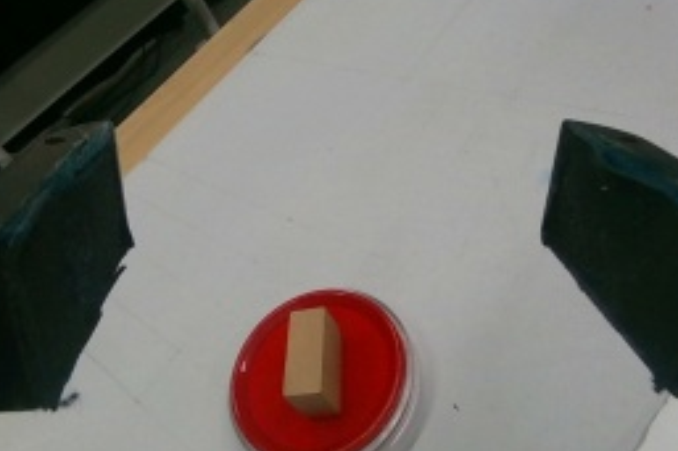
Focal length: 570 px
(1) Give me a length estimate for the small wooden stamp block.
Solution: 3.9 centimetres
